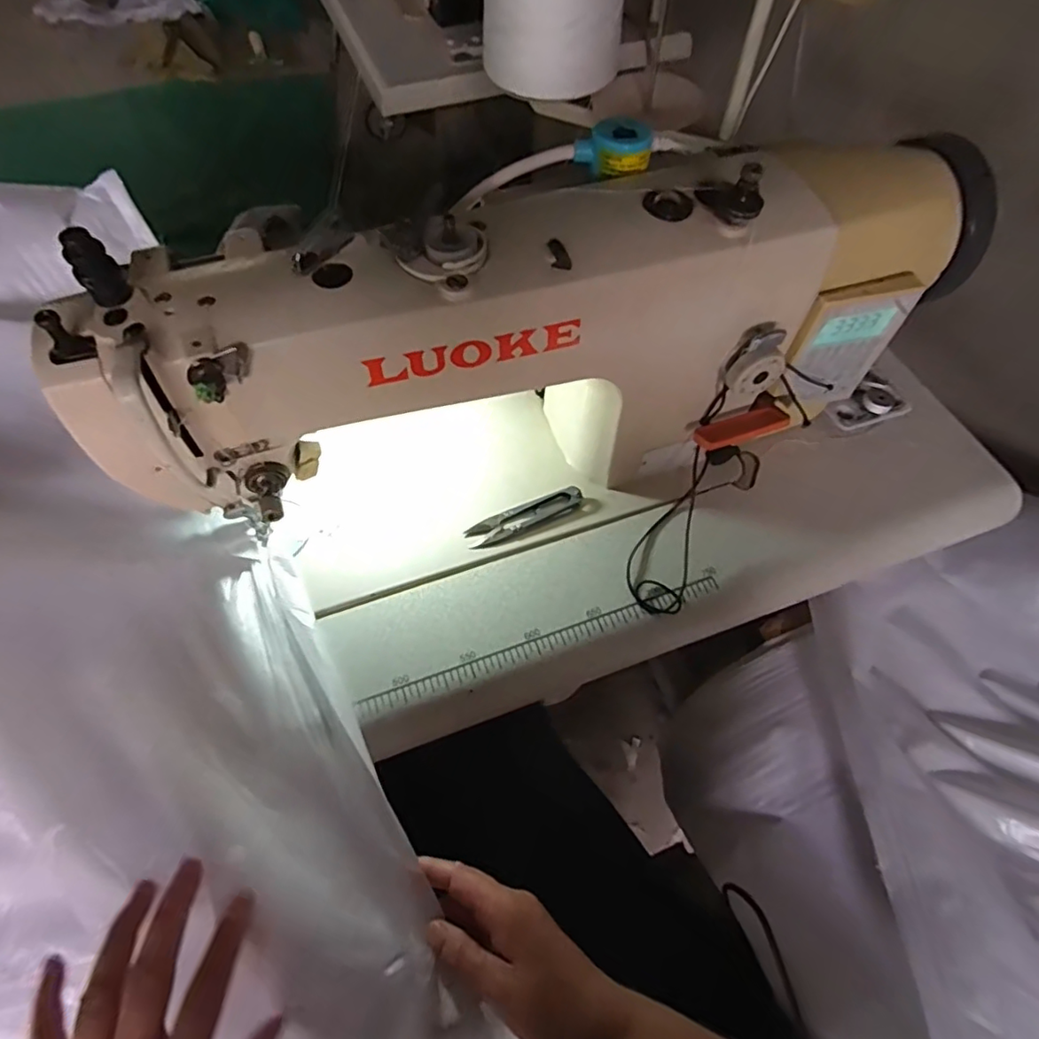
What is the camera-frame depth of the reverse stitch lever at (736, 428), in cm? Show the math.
Edges: (695, 443), (786, 413)
Actual size across the line of sight ~ 7.4 cm
Size in pixels = sqrt((786 - 695)**2 + (443 - 413)**2) = 96 px
Focal length ~ 590 px
Distance from the camera = focal length * actual size / size in pixels = 590 * 7.4 / 96 = 45.5 cm
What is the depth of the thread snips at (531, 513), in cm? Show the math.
Edges: (466, 538), (581, 491)
Actual size across the line of sight ~ 10.2 cm
Size in pixels = sqrt((581 - 466)**2 + (538 - 491)**2) = 124 px
Distance from the camera = focal length * actual size / size in pixels = 590 * 10.2 / 124 = 48.5 cm
